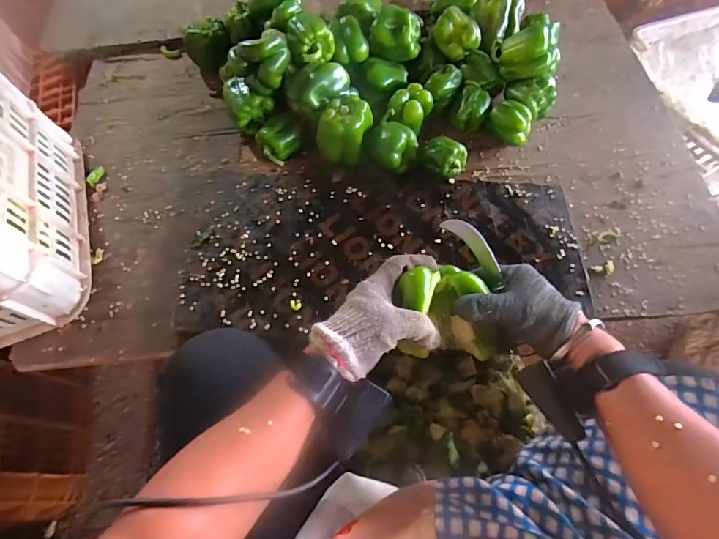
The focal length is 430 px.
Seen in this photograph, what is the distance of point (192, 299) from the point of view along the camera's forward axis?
1.877ft

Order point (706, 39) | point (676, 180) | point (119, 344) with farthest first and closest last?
point (706, 39), point (676, 180), point (119, 344)

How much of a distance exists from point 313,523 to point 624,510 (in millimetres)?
280

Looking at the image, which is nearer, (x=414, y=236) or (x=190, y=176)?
(x=414, y=236)

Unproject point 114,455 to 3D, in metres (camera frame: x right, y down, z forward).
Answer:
(-0.458, 0.347, 0.796)

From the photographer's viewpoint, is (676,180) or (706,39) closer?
(676,180)

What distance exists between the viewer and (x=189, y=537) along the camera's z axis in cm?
29.2

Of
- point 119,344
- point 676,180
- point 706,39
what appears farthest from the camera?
point 706,39

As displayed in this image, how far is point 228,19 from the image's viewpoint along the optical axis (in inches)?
29.35

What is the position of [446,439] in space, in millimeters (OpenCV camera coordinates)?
(121, 236, 593)

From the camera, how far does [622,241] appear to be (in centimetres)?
60.2

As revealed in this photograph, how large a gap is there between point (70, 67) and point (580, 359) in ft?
3.272

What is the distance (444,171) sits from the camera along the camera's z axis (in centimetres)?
62.2

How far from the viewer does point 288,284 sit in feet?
1.889

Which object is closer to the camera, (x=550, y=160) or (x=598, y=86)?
(x=550, y=160)

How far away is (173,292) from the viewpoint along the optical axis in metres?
0.587

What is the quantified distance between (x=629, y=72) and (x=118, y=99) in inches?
35.80

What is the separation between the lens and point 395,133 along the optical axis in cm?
62.4

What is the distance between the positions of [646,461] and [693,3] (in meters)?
1.160

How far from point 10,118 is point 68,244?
17.9 cm

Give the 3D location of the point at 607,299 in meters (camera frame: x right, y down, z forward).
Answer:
(0.334, 0.040, 0.573)

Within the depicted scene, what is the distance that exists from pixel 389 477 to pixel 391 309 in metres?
0.340

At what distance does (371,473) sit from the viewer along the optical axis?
1.999 feet
